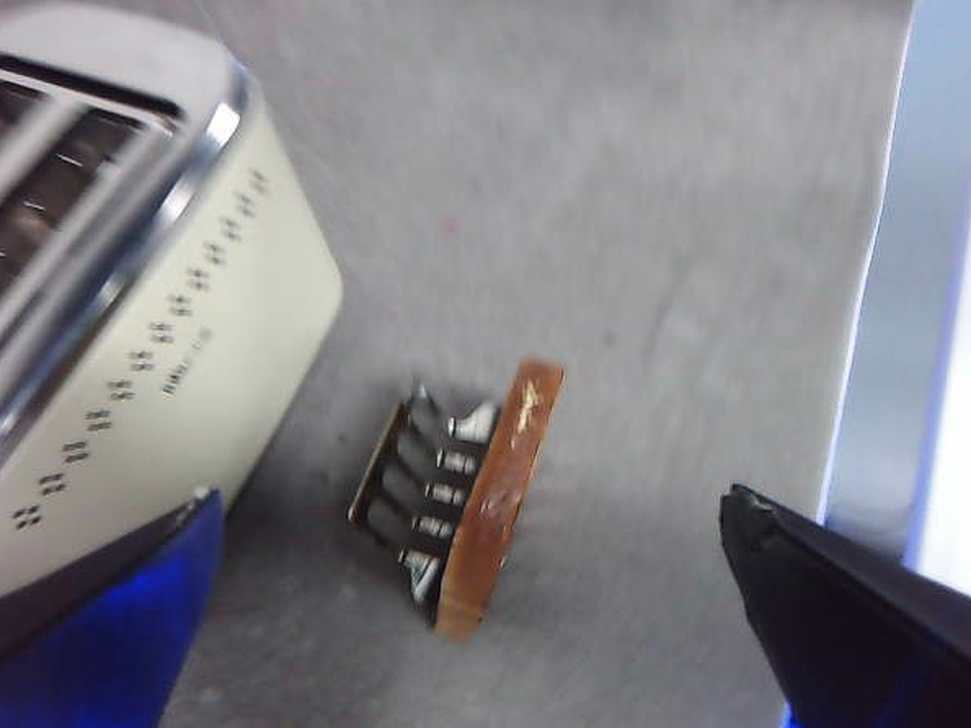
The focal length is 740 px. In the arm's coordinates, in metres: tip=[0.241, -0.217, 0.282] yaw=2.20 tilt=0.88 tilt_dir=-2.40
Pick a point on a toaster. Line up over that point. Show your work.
Toaster: at (123, 345)
Spot straight below the gripper: (558, 700)
Error right in the image: about -0.148 m
Error up in the image: about 0.109 m
Image right, in the arm's axes = (cos(yaw), sin(yaw)) = (cos(2.20), sin(2.20)) = (-0.589, 0.808)
Image up, in the arm's axes = (-sin(yaw), cos(yaw)) = (-0.808, -0.589)
Move = error right * image right + error up * image up = -0.148 * (-0.589, 0.808) + 0.109 * (-0.808, -0.589) = (-0.001, -0.184) m
Goal = tip + move = (0.241, -0.217) + (-0.001, -0.184) = (0.240, -0.401) m
Distance to move = sqrt((-0.001)^2 + (-0.184)^2) = 0.184 m
Lined up to begin with (within 0.02 m)? 0.184 >= 0.02, so no
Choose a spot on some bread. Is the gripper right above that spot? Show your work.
Bread: at (496, 493)
Spot straight below the gripper: (558, 700)
Error right in the image: about -0.012 m
Error up in the image: about 0.056 m
Image right, in the arm's axes = (cos(yaw), sin(yaw)) = (cos(2.20), sin(2.20)) = (-0.589, 0.808)
Image up, in the arm's axes = (-sin(yaw), cos(yaw)) = (-0.808, -0.589)
Move = error right * image right + error up * image up = -0.012 * (-0.589, 0.808) + 0.056 * (-0.808, -0.589) = (-0.038, -0.043) m
Goal = tip + move = (0.241, -0.217) + (-0.038, -0.043) = (0.203, -0.260) m
Distance to move = sqrt((-0.038)^2 + (-0.043)^2) = 0.057 m
Lined up (within 0.02 m)? 0.057 >= 0.02, so no
